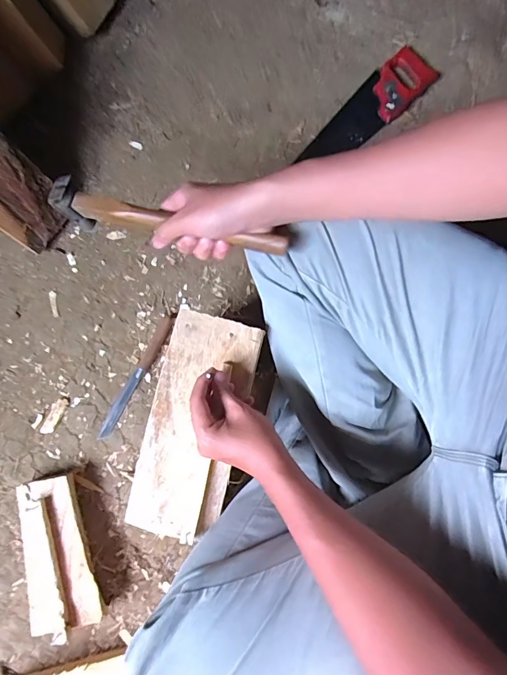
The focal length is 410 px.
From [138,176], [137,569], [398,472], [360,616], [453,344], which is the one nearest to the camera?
[360,616]

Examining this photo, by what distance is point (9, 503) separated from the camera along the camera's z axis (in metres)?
0.615

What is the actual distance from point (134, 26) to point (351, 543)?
98.3cm

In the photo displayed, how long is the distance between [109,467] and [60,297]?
0.290 meters

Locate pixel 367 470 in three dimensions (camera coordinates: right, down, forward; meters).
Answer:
(0.144, 0.168, 0.520)

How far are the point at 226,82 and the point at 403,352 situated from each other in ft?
2.106

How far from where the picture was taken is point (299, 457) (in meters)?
0.528

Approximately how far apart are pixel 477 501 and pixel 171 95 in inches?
32.27

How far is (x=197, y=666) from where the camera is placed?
36.9 centimetres

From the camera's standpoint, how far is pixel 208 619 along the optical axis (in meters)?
0.392

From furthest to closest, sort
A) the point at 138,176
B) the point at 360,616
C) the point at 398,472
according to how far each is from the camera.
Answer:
the point at 138,176, the point at 398,472, the point at 360,616

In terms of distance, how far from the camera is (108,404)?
2.112 feet

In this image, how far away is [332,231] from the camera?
431 millimetres

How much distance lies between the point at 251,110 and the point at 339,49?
214mm

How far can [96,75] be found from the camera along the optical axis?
800 mm

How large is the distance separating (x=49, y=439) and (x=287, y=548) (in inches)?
16.17

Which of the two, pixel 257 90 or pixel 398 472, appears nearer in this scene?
pixel 398 472

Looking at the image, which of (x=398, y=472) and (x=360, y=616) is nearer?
(x=360, y=616)

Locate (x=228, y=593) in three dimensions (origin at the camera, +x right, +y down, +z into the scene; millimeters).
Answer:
(-25, 252, 406)

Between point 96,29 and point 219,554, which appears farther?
point 96,29

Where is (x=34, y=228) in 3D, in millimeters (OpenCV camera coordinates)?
(-359, -179, 677)

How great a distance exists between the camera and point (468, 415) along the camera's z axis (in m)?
0.397

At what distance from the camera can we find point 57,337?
67.7 centimetres
